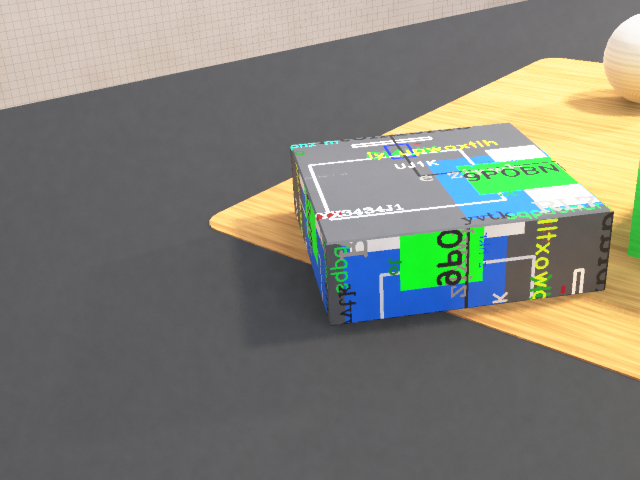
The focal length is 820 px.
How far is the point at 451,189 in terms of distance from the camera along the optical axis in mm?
387

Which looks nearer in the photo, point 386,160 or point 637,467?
point 637,467

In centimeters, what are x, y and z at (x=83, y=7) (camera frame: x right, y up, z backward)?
(-77.6, 76.3, -269.4)

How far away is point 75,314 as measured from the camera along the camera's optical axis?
1.261ft

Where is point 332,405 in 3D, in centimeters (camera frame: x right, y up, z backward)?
(0.5, -6.3, -31.3)

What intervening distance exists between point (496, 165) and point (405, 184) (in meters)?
0.051

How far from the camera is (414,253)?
35.2 cm

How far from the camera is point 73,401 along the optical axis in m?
0.324

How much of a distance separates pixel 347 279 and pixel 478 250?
0.058 metres

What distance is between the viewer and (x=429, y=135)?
17.97 inches

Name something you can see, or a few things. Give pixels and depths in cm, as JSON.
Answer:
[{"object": "box", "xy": [444, 222], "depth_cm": 35.5}]

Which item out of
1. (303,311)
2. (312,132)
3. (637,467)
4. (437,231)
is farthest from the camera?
(312,132)

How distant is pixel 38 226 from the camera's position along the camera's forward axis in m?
0.477

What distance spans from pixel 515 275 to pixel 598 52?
472 millimetres

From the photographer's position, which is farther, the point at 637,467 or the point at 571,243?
the point at 571,243

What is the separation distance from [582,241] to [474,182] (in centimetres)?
5.9

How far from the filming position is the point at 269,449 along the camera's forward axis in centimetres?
29.2

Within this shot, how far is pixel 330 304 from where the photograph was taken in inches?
14.03
